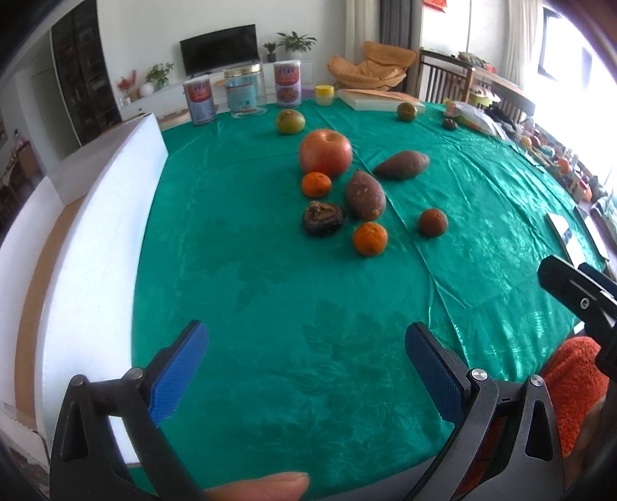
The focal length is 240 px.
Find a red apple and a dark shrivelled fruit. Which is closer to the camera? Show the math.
Red apple: at (324, 152), depth: about 25.9 cm
Dark shrivelled fruit: at (322, 220), depth: about 22.4 cm
Depths: 22.4 < 25.9
Closer to the camera: dark shrivelled fruit
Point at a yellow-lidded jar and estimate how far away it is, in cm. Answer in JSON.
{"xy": [324, 93], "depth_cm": 48.1}
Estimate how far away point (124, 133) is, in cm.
29.5
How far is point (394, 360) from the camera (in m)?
0.160
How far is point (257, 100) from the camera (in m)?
0.449
